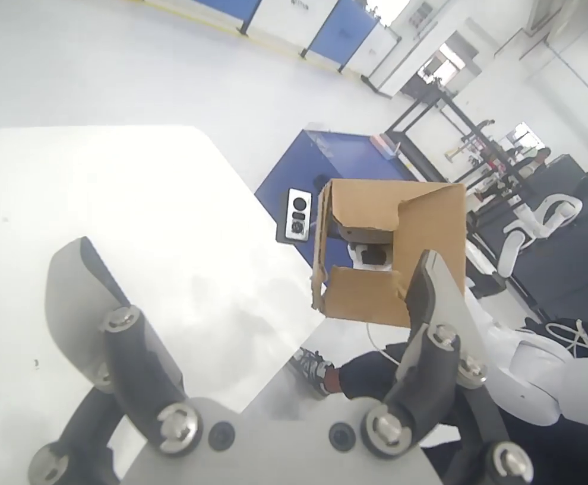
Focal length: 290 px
* **depth to the spot at pixel (x=578, y=255) (m):** 3.2
* **depth to the spot at pixel (x=249, y=224) (m):** 0.7
* **depth to the spot at pixel (x=225, y=133) (m):** 2.1
* **depth to the spot at pixel (x=154, y=9) (m):** 2.6
* **depth to the spot at pixel (x=281, y=34) (m):** 3.9
* **depth to the spot at pixel (x=107, y=238) (m):** 0.4
* **the spot at pixel (x=281, y=34) to the spot at pixel (x=578, y=255) dist (m):** 4.8
